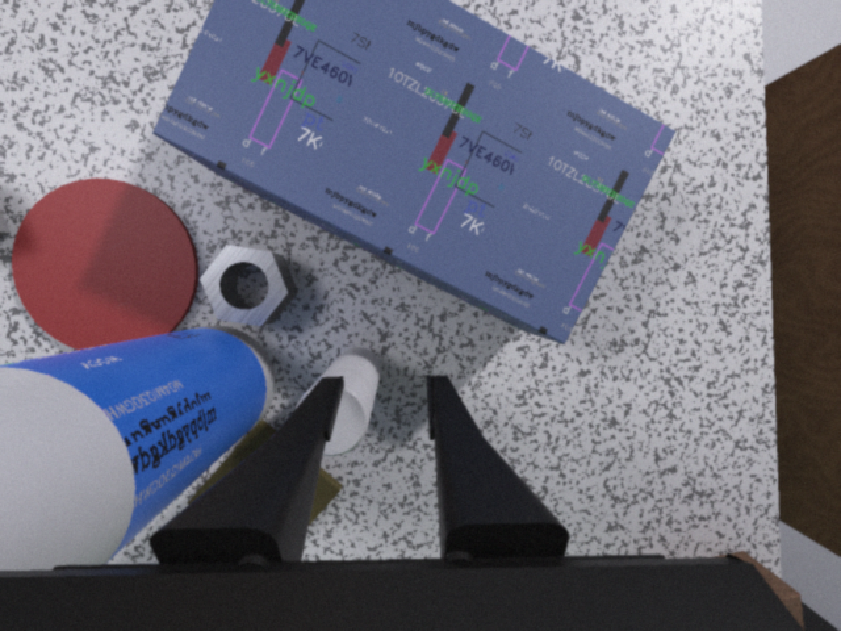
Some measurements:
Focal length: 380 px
[request] From the wrist cam's point of view, where is the box seen at 421,145 relative to the gripper's aim, horizontally and vertically?
[reply] 13 millimetres right, 69 millimetres up.
[request] how far in front of the tool tip is the nut, along the approach
[reply] Around 84 millimetres.
[request] Robot, is the coaster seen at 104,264 under 100 millimetres from your finger tips? (Y/N)
[reply] N.
[request] In the left-right direction, how far is the bottle from the fingers?
[reply] 69 millimetres left.
[request] how far sideways is the nut from the tool tip
[reply] 89 millimetres left.
[request] Distance from the jaw tips to the spot at 11,355 along the approach axis?
[reply] Around 77 millimetres.
